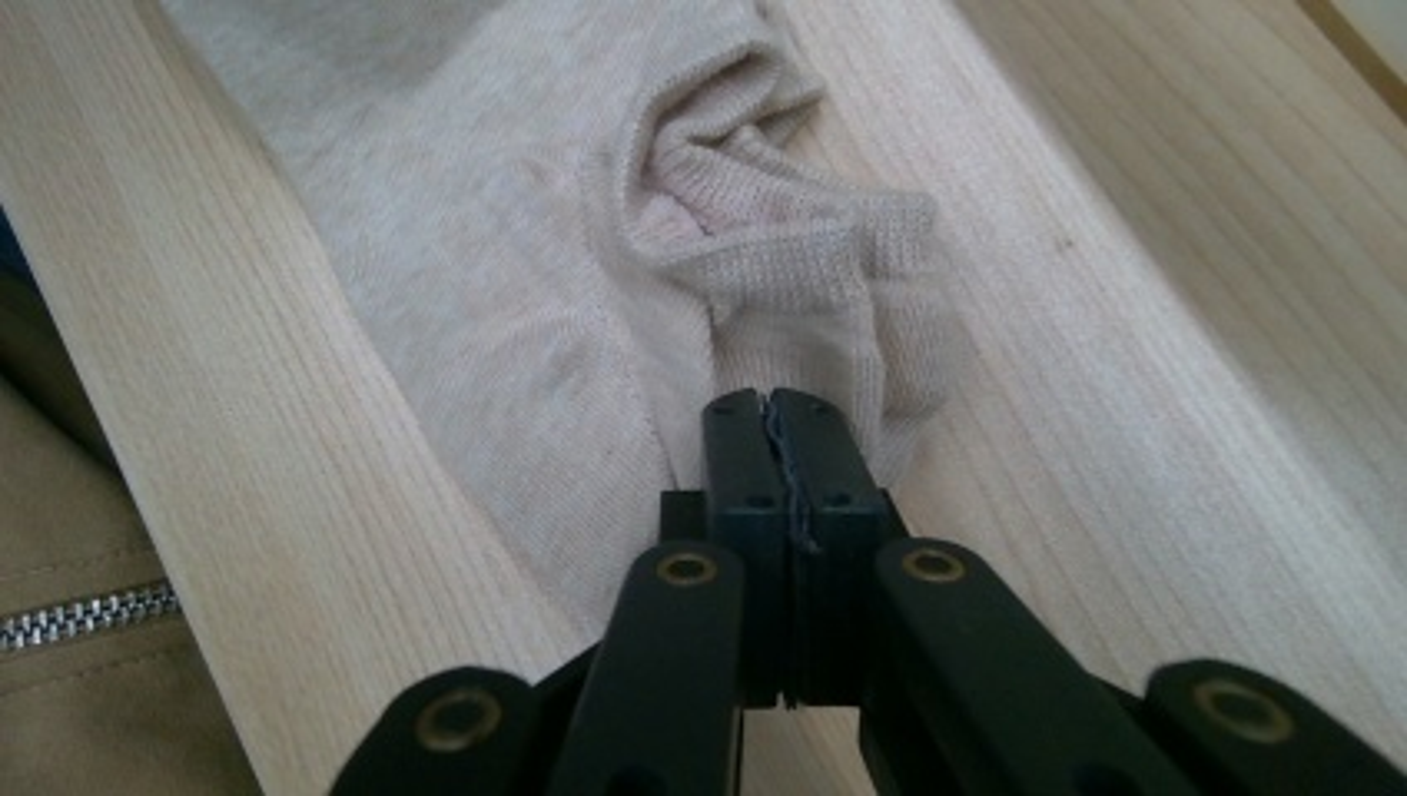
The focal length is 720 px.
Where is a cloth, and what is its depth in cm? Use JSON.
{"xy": [602, 263], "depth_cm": 11.5}
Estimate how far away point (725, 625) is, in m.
0.05
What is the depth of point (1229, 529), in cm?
10.9
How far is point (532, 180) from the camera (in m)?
0.13
